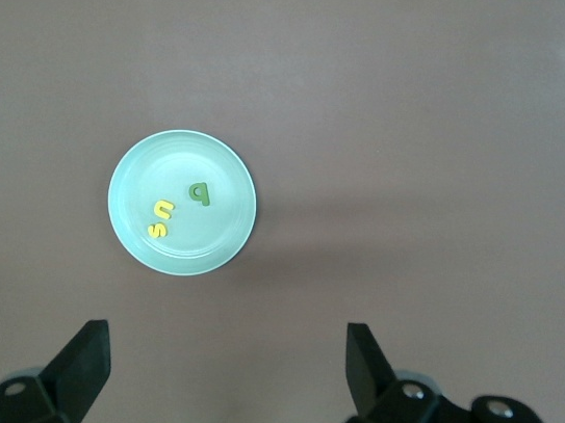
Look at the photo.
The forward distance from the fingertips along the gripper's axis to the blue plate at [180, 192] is 0.395 meters.
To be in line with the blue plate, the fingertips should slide 0.093 meters to the left.
